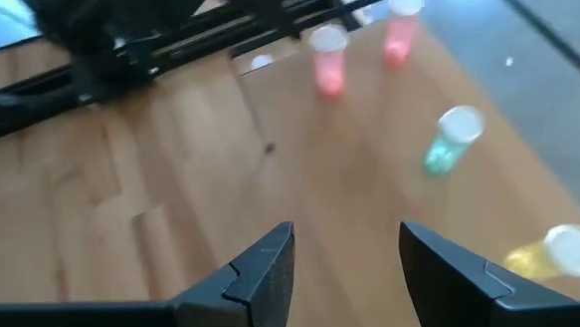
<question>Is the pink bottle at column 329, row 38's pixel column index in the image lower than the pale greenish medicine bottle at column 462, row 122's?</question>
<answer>yes</answer>
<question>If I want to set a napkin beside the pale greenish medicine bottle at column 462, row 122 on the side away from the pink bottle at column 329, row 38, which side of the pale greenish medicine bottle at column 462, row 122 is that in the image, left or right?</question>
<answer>right</answer>
